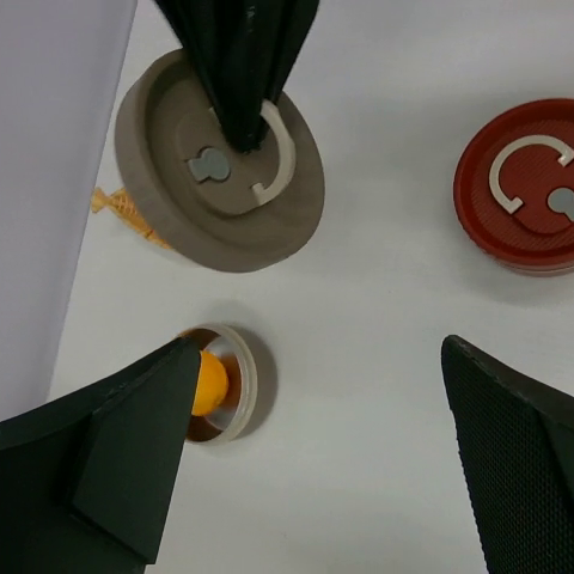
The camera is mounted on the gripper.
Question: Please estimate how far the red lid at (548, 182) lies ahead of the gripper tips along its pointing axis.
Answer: Approx. 17.0 cm

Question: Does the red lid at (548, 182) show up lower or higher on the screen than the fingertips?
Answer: Higher

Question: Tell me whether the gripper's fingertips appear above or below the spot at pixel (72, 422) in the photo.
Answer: Above

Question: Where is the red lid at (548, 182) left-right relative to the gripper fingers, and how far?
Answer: Right 15.2 cm

